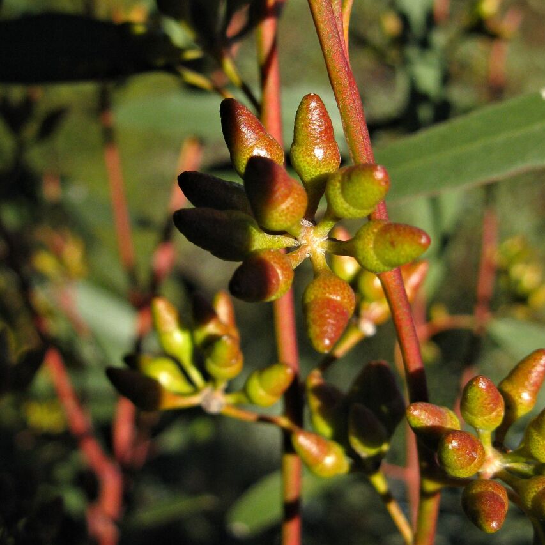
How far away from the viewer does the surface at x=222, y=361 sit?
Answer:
The depth of the surface at x=222, y=361 is 15.0 cm.
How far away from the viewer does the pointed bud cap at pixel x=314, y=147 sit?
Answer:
The depth of the pointed bud cap at pixel x=314, y=147 is 12.3 cm.
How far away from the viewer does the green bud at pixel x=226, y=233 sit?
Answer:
The depth of the green bud at pixel x=226, y=233 is 12.2 cm.
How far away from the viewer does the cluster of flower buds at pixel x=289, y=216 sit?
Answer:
The depth of the cluster of flower buds at pixel x=289, y=216 is 11.9 cm.
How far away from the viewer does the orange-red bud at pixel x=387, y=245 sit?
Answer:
The depth of the orange-red bud at pixel x=387, y=245 is 11.7 cm.
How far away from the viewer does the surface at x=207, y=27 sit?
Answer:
The depth of the surface at x=207, y=27 is 16.8 cm.
